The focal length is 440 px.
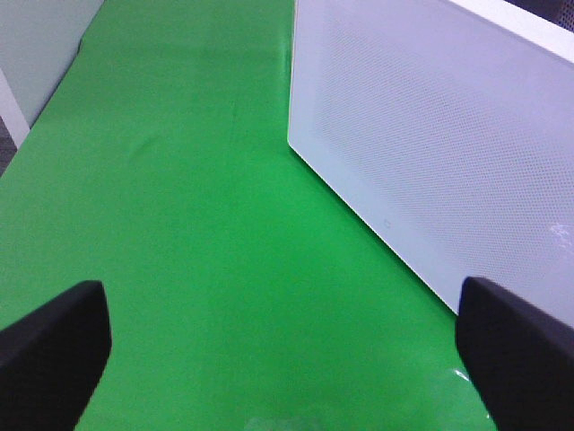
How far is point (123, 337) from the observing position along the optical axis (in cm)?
36.6

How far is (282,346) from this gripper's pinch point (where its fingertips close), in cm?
25.9

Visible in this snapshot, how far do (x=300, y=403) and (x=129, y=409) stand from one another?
126mm

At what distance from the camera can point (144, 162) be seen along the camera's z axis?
0.512 meters

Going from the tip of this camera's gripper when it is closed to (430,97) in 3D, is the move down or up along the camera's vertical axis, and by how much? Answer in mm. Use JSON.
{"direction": "up", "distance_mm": 102}

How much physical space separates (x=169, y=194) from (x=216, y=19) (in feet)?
1.330

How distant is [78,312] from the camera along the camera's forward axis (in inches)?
4.04

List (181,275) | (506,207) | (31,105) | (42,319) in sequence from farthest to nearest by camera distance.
(31,105) > (181,275) > (506,207) > (42,319)

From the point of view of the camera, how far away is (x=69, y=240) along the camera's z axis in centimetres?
43.3

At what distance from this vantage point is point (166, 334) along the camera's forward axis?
36.8 cm

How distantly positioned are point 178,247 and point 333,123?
0.635ft

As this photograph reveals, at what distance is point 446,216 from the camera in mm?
348

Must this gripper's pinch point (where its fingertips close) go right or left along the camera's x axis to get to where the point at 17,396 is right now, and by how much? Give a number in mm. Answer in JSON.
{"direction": "left", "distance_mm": 48}

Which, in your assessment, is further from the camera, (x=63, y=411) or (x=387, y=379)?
(x=387, y=379)

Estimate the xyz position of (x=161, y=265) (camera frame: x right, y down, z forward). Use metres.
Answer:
(-0.115, 0.065, 0.415)

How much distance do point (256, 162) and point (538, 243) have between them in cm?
30.8

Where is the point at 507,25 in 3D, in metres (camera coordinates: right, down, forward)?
(0.126, -0.097, 0.254)

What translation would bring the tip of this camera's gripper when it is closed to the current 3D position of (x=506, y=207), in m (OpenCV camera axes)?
(0.147, -0.024, 0.176)

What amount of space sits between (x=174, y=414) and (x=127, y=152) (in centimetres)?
30.6

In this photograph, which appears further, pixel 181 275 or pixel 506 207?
pixel 181 275

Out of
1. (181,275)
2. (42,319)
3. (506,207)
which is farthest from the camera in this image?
(181,275)

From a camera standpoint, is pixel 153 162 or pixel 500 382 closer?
pixel 500 382

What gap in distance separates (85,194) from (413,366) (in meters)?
0.365

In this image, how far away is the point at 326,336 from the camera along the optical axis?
369 millimetres

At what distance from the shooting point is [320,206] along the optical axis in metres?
0.467

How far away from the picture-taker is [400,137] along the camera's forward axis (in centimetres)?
35.8

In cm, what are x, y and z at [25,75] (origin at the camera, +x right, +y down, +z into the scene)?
(-32.4, -15.0, 55.8)
